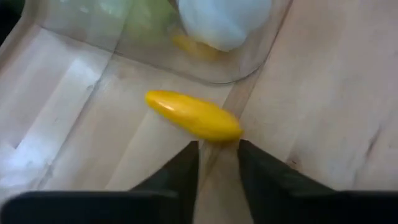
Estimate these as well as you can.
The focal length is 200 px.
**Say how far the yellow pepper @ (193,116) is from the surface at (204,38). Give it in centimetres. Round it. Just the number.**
4

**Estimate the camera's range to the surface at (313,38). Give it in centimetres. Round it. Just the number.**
12

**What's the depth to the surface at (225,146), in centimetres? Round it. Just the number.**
11

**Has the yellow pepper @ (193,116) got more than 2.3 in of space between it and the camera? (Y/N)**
Y.

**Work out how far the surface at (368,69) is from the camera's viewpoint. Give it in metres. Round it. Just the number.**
0.10

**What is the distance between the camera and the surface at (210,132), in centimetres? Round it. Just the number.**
11

